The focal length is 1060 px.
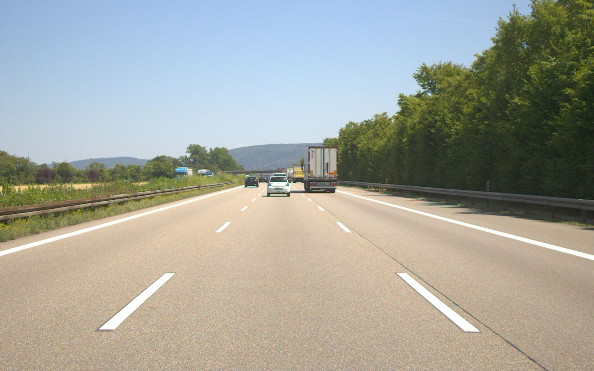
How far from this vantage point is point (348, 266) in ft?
57.4

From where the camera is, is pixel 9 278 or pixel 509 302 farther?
pixel 9 278

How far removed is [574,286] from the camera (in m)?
14.4

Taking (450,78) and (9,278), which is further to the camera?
(450,78)

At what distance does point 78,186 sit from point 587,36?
67.1ft

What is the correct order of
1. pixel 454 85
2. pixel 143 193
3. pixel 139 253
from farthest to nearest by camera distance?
1. pixel 454 85
2. pixel 143 193
3. pixel 139 253

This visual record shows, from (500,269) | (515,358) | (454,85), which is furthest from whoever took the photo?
(454,85)

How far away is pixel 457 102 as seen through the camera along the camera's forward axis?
77.3 m

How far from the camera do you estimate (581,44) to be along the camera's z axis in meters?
43.7

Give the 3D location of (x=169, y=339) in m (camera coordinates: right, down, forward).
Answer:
(-1.15, 1.44, 9.70)

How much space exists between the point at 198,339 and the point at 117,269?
7.34 meters

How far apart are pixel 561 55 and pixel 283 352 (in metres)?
37.8

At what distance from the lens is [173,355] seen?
29.3 ft

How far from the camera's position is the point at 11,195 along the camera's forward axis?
31344 mm

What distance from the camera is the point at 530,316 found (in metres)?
11.5

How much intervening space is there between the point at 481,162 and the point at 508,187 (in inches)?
152

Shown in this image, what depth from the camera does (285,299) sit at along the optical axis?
1292 centimetres

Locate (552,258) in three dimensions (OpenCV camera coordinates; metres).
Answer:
(4.69, 1.40, 19.34)

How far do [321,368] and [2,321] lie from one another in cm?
407

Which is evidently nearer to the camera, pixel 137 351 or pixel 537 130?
pixel 137 351

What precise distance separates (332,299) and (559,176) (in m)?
31.1

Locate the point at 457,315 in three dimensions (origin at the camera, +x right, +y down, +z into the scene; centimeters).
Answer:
(177, 144, 1155)

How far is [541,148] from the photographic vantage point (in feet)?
148
